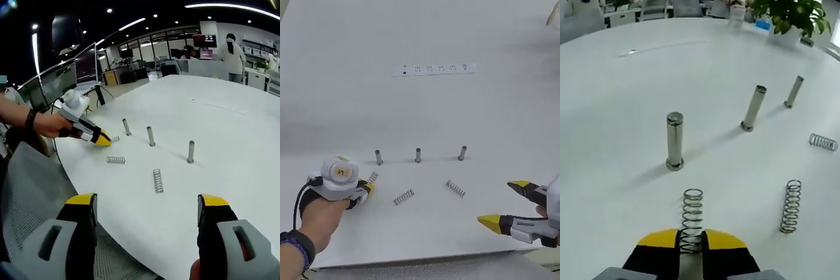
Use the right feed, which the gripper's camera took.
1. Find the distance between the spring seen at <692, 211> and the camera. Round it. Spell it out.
Thirteen centimetres.
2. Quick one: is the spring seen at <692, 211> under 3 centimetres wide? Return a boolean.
True
